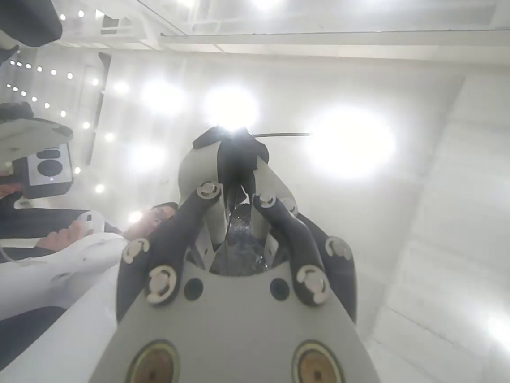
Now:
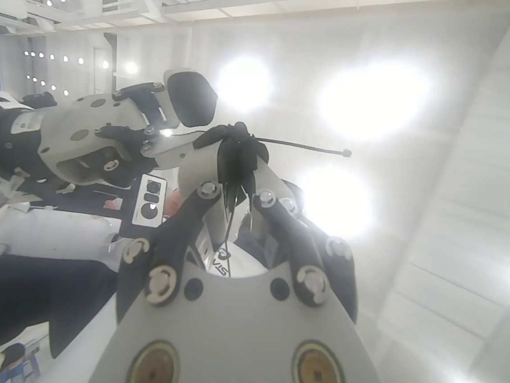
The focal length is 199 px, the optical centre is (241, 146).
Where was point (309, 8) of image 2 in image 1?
[295, 53]
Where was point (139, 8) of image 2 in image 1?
[138, 34]
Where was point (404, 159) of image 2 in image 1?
[380, 197]
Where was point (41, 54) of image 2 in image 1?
[28, 65]
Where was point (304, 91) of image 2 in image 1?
[288, 125]
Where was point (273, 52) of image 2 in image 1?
[261, 87]
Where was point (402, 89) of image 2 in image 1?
[376, 131]
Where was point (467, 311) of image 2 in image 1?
[447, 364]
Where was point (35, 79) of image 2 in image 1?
[15, 88]
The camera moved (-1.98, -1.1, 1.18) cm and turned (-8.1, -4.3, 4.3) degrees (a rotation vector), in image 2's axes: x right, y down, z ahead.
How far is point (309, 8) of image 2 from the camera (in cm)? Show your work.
Same point in image 1: (295, 53)
Lens distortion: small
Corrected for the turn = (295, 53) rotated by (8.1, 4.3, -4.3) degrees = (308, 8)
Shift in x = 308 − 309 = -1 px, too small to triangulate
Depth ≈ 560.3 cm
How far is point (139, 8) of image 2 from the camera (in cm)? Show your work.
Same point in image 1: (138, 34)
Lens distortion: small
Corrected for the turn = (138, 34) rotated by (8.1, 4.3, -4.3) degrees = (138, 7)
Shift in x = 138 − 139 = -1 px, too small to triangulate
Depth ≈ 737.5 cm
